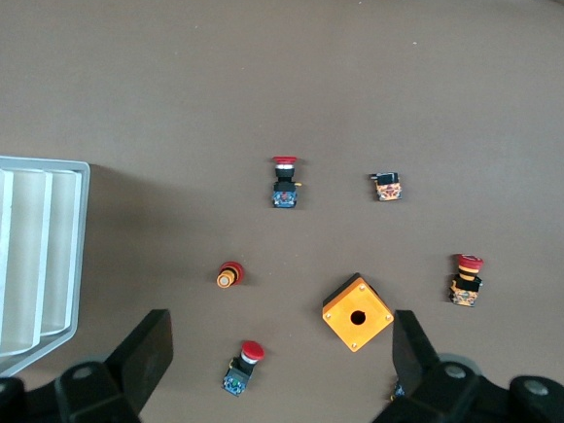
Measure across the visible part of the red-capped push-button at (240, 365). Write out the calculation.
True size ≈ 3.9 cm
Opposite edges: (231, 360), (252, 373)
Size in pixels = √((252 − 231)² + (373 − 360)²) = 25 px
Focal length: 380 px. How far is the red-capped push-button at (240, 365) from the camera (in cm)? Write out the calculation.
Depth = focal length × true size ÷ size in pixels = 380 × 3.9 ÷ 25 = 59.3 cm
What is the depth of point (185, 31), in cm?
58.8
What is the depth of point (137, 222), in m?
0.604
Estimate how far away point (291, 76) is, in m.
0.588
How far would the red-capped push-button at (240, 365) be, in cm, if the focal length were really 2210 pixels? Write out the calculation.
Depth = focal length × true size ÷ size in pixels = 2210 × 3.9 ÷ 25 = 344.8 cm
